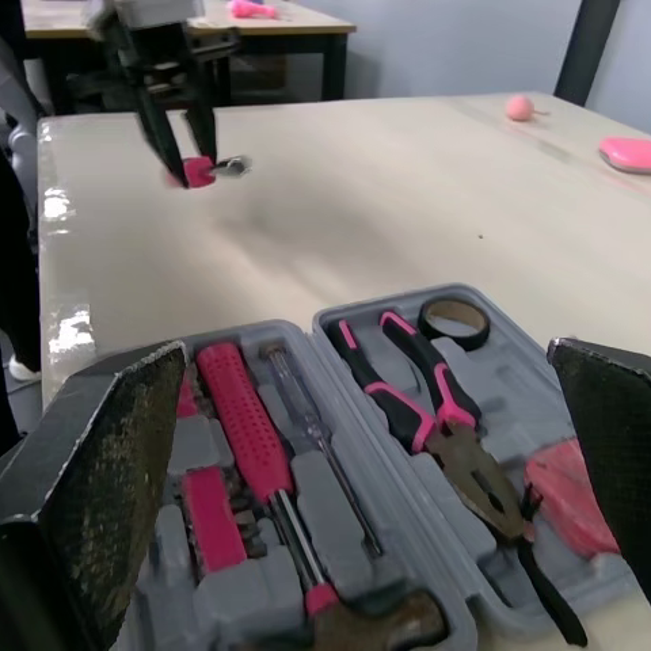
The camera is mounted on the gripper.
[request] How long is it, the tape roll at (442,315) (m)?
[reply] 0.043 m
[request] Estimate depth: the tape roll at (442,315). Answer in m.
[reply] 0.333 m
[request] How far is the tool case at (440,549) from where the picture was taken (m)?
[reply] 0.208 m
